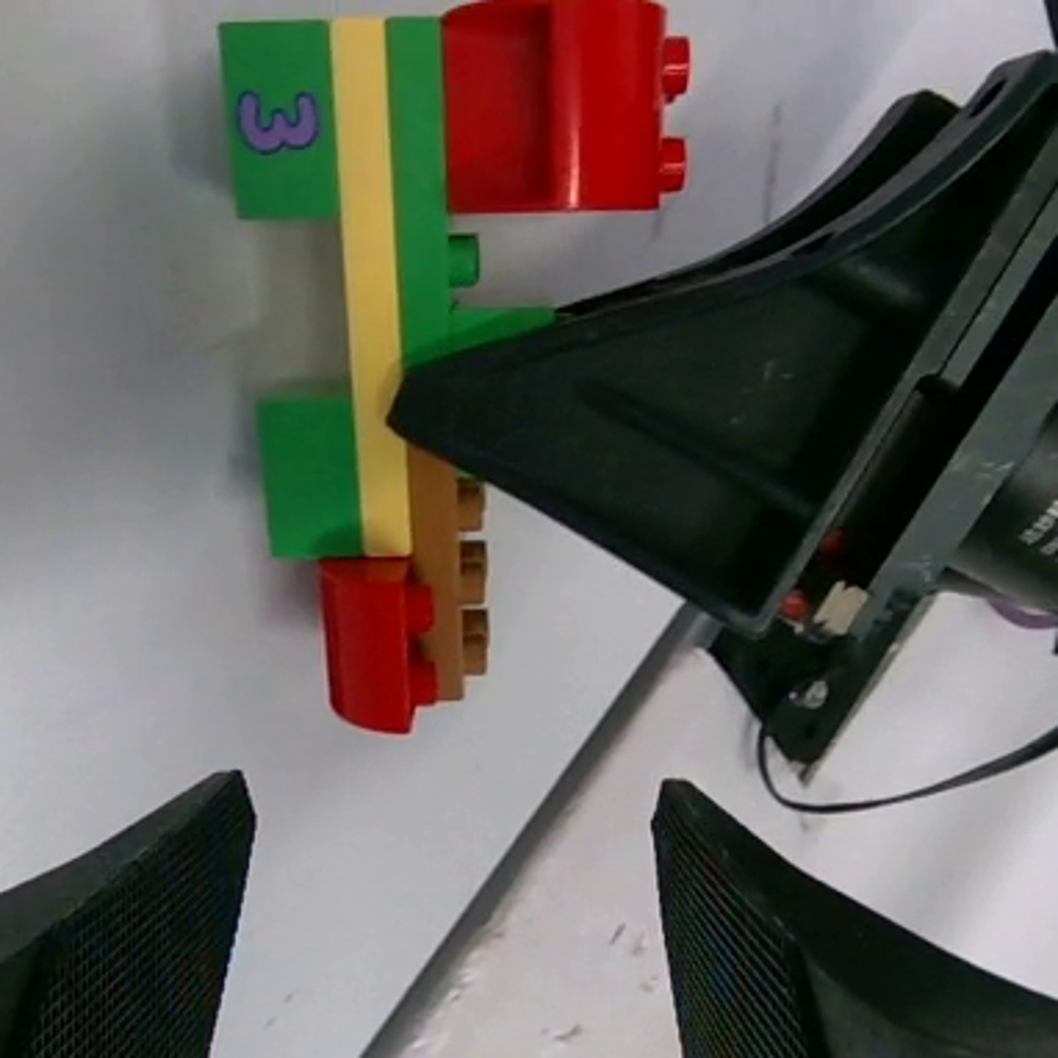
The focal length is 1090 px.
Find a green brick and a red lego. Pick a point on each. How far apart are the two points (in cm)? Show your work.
Green brick: pixel (275, 62), depth: about 17.7 cm
Red lego: pixel (563, 84), depth: about 17.3 cm
Gap across the image: about 4.7 cm
Depth gap = 17.7 - 17.3 = 0.4 cm
Straight-line distance = sqrt(gap across the image^2 + depth gap^2) = sqrt(4.7^2 + 0.4^2) = 4.7 cm
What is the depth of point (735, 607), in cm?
19.3
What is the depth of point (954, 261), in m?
0.170
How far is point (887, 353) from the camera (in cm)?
17.9
